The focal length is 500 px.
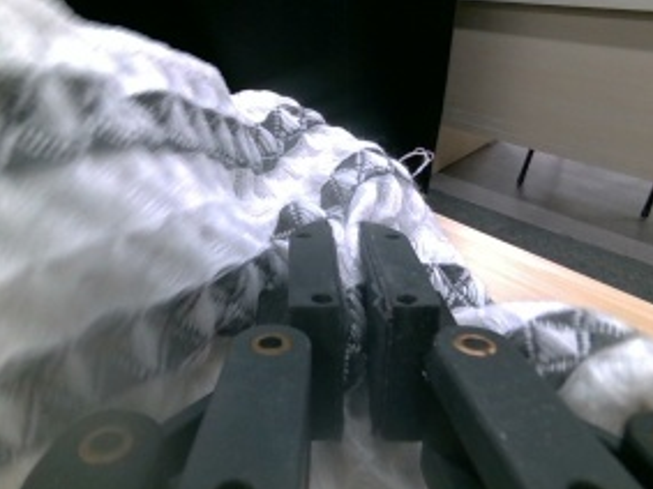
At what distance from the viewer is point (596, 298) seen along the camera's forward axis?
433 mm

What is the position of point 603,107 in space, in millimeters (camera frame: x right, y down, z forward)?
(786, -392, 1453)

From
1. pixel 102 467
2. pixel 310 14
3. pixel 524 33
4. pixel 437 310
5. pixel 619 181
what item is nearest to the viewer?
pixel 102 467

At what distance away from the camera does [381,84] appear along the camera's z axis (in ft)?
3.843

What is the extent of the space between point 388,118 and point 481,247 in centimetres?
80.2

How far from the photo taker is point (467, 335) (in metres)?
0.073

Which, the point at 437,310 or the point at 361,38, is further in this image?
the point at 361,38

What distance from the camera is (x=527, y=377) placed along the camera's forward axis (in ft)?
0.211

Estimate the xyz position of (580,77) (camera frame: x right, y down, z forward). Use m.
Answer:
(0.726, -0.481, 1.459)

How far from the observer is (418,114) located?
4.335 feet

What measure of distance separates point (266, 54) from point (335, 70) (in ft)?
0.625

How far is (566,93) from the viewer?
59.34 inches

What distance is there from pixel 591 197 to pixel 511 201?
10.67 inches

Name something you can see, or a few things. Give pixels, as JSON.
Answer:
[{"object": "cloth", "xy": [54, 215]}]

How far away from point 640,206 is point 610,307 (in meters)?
1.527

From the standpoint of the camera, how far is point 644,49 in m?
1.319

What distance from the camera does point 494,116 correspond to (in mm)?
1697

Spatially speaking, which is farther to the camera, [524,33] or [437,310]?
[524,33]
